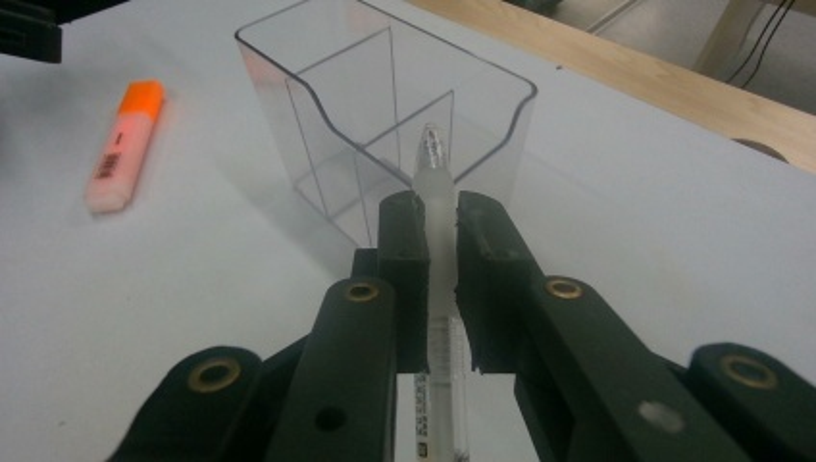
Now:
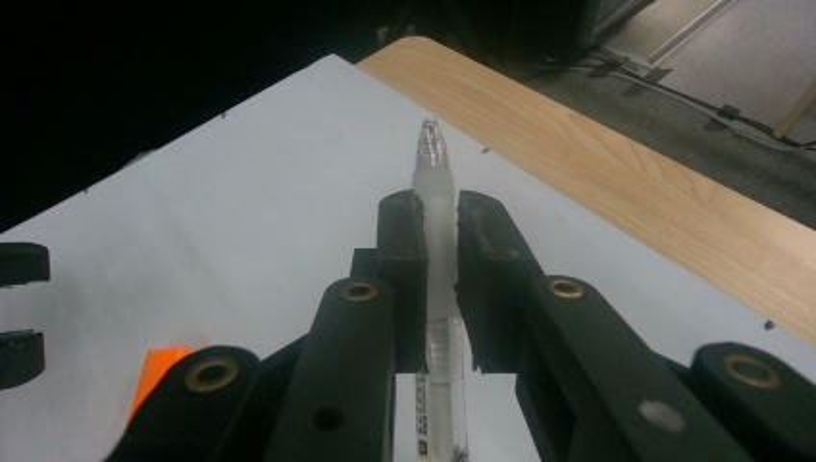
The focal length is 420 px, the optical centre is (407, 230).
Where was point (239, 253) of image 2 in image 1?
[199, 50]
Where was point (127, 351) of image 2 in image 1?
[112, 99]
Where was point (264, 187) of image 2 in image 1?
[219, 19]
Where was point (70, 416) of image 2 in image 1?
[70, 129]
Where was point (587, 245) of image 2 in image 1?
[451, 38]
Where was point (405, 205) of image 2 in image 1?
on the gripper
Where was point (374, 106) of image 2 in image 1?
out of view
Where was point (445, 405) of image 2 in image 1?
moved
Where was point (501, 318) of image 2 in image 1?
on the gripper
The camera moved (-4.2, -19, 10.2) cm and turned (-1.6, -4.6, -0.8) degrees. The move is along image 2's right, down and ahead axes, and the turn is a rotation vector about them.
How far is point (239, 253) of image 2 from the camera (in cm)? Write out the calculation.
Match in image 1: (199, 50)
Lens distortion: small
Corrected for the turn = (199, 50) rotated by (1.6, 4.6, 0.8) degrees = (240, 40)
Shift in y = 40 - 253 = -213 px
Pixels from centre = 40 - 230 = -190 px
Depth = (focal length × move down - pixels from centre × move ahead) / shift = (420 × (-19) - (-190) × 10.2) / (-213) = (-7980 - (-1938)) / (-213) = -6042 / (-213) = 28.4 cm
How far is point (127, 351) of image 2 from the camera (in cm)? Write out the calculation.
Match in image 1: (112, 99)
Lens distortion: small
Corrected for the turn = (112, 99) rotated by (1.6, 4.6, 0.8) degrees = (159, 89)
Shift in y = 89 - 351 = -262 px
Pixels from centre = 89 - 230 = -141 px
Depth = (focal length × move down - pixels from centre × move ahead) / shift = (420 × (-19) - (-141) × 10.2) / (-262) = (-7980 - (-1438.2)) / (-262) = -6541.8 / (-262) = 25.0 cm
